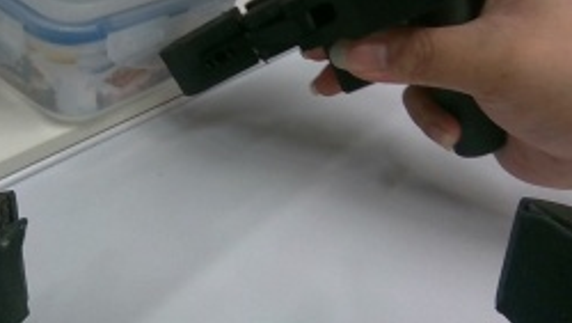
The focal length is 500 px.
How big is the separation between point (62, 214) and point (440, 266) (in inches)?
6.65

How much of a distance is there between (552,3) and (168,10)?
14.7cm

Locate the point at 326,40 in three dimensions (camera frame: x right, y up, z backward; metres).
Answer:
(0.014, 0.044, -0.187)

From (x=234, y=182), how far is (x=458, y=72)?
0.107 metres

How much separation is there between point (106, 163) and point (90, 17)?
67 millimetres

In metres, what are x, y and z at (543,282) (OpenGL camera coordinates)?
(0.042, -0.020, -0.088)

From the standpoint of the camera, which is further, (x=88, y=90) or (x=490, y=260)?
(x=490, y=260)

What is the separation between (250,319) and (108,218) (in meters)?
0.073

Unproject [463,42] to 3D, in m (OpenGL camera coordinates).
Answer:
(0.063, 0.043, -0.194)

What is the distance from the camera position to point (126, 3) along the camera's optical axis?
0.206m

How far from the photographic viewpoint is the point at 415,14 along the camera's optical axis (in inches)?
7.22

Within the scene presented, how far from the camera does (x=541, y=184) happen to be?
23.8 centimetres

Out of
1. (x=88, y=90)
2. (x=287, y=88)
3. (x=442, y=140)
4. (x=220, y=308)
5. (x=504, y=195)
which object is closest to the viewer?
(x=220, y=308)

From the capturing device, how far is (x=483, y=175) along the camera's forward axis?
0.991 ft

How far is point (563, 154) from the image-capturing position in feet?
0.709

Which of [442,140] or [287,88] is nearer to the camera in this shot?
[442,140]

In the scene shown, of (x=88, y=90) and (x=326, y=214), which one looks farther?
(x=326, y=214)

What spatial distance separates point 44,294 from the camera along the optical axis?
166 mm

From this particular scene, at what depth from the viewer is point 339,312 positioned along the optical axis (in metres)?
0.198

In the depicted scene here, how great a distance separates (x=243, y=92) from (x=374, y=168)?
0.089 meters

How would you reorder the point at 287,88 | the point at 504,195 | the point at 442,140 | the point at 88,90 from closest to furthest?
1. the point at 88,90
2. the point at 442,140
3. the point at 504,195
4. the point at 287,88

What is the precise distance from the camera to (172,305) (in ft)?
0.584

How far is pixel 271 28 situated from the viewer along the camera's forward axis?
0.628 ft
